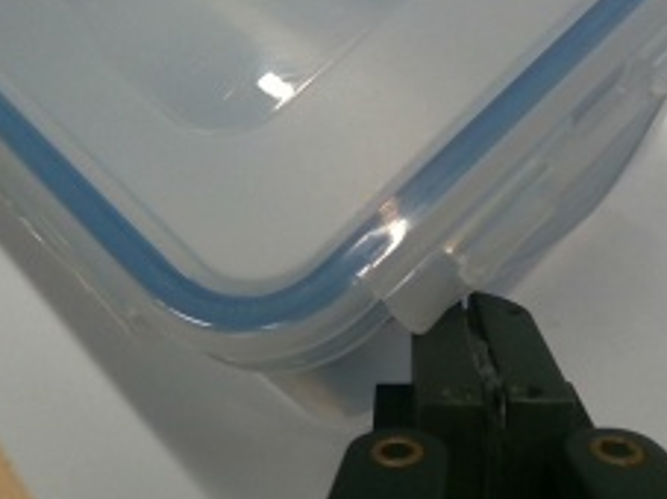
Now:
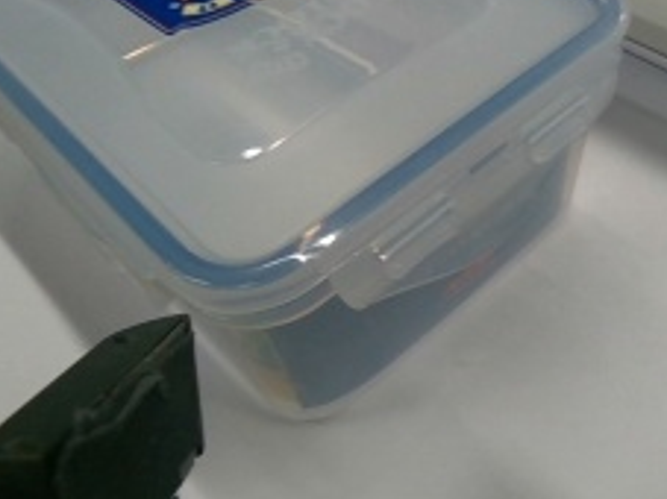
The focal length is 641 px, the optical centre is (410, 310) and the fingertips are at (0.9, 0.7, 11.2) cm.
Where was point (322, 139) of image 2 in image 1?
[357, 85]
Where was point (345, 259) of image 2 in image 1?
[409, 272]
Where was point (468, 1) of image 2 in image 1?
out of view
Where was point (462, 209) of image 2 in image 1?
[562, 175]
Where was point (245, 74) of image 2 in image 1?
out of view
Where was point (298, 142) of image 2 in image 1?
[322, 91]
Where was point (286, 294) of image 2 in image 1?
[328, 331]
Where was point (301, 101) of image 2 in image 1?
[319, 25]
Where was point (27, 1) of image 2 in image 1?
out of view
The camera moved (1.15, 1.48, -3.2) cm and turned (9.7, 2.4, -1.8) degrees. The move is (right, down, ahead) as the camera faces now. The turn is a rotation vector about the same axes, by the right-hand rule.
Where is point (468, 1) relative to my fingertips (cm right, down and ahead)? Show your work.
Same point in image 1: out of view, so can't triangulate
Depth ≈ 15.1 cm
Right of the camera = (x - centre x) · depth / focal length = (468 - 410) · 15.1 / 641 = 1.4 cm
Down from the camera = (y - centre y) · depth / focal length = (1 - 310) · 15.1 / 641 = -7.3 cm
Offset = (right, down, depth) - fingertips = (1.4, -7.3, 15.1) - (0.9, 0.7, 11.2) = (0.5, -8.0, 3.9) cm
Is that point where the fingertips would close? no
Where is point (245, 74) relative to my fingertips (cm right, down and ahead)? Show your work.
Same point in image 1: out of view, so can't triangulate
Depth ≈ 14.0 cm
Right of the camera = (x - centre x) · depth / focal length = (245 - 410) · 14.0 / 641 = -3.6 cm
Down from the camera = (y - centre y) · depth / focal length = (74 - 310) · 14.0 / 641 = -5.2 cm
Offset = (right, down, depth) - fingertips = (-3.6, -5.2, 14.0) - (0.9, 0.7, 11.2) = (-4.5, -5.9, 2.8) cm
Is that point where the fingertips would close? no
